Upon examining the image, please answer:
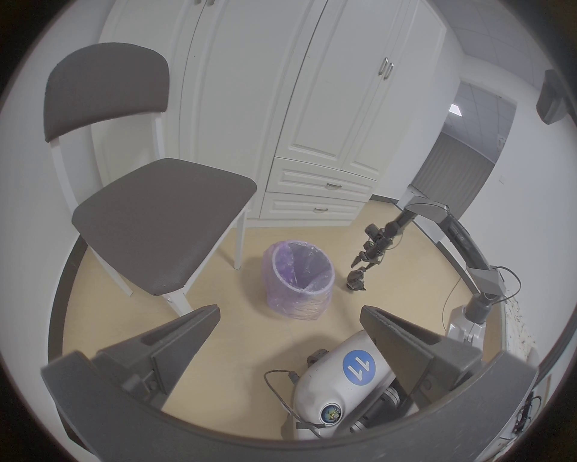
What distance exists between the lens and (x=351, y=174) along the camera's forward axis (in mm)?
875

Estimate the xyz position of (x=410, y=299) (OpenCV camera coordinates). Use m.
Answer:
(0.844, 0.469, 0.851)

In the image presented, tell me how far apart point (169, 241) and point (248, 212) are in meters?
0.65

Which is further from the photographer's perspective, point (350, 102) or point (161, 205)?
point (350, 102)

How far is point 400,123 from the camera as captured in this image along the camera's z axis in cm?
69.2

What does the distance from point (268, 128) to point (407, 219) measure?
2.093 ft

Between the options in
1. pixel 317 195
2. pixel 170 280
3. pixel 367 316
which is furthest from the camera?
pixel 317 195

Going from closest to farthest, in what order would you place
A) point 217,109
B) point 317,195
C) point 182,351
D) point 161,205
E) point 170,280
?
point 182,351, point 170,280, point 161,205, point 217,109, point 317,195

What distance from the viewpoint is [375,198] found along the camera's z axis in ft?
6.78

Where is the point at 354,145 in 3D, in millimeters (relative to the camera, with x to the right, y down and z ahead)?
(362, -470, 739)

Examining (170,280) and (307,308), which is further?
(307,308)

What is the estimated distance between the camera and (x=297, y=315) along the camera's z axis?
0.47 metres

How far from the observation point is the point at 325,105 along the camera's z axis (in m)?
0.55

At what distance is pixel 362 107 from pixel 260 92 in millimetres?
494

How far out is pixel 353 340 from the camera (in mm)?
374

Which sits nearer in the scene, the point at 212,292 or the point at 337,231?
the point at 212,292

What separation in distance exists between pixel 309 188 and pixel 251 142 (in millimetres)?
405

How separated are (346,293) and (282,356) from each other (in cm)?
46.5

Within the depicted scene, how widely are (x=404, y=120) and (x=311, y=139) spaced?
25.96 inches

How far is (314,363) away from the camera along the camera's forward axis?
1.065ft

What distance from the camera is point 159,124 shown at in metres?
0.36

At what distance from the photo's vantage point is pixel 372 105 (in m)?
0.59

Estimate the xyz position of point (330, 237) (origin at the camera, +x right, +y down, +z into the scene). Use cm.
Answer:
(30.1, 4.2, 109.2)
